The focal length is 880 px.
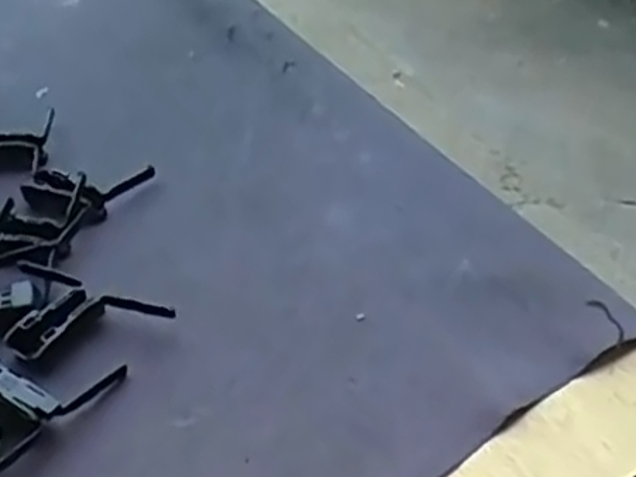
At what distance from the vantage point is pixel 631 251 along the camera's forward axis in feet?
4.014

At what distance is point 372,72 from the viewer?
158.5cm

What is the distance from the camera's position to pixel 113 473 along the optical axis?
34.8cm

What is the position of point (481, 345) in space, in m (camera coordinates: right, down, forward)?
(0.075, 0.049, 0.405)

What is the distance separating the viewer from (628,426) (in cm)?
37.5

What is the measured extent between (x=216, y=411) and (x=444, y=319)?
11.6 centimetres

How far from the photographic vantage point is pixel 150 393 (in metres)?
0.385

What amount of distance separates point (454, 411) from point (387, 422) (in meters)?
0.030

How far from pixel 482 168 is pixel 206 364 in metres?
1.069

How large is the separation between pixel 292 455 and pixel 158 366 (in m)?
0.079

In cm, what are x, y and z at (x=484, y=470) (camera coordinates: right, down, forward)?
(6.7, 9.4, 35.6)

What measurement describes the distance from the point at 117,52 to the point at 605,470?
443 mm

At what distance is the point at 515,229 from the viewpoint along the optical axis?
473mm

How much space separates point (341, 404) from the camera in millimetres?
379

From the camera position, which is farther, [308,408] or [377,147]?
[377,147]

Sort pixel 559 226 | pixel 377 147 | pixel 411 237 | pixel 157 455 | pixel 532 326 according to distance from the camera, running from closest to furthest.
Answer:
pixel 157 455
pixel 532 326
pixel 411 237
pixel 377 147
pixel 559 226

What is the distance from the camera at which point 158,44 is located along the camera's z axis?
25.52 inches

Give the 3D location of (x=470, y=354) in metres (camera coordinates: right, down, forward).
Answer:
(0.069, 0.053, 0.399)

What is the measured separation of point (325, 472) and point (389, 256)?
13.2 cm

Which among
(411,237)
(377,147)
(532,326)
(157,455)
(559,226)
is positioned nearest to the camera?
(157,455)

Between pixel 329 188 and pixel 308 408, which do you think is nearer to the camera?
pixel 308 408

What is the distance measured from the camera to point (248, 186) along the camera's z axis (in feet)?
1.645

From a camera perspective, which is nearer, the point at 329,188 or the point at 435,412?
the point at 435,412
